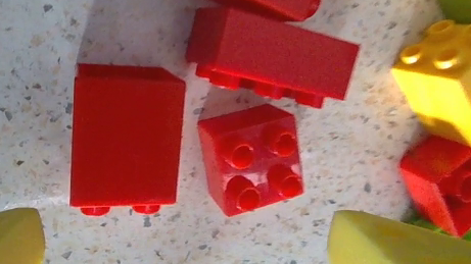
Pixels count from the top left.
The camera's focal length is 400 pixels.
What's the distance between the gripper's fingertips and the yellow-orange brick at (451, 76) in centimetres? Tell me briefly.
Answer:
It measures 11.6 centimetres.
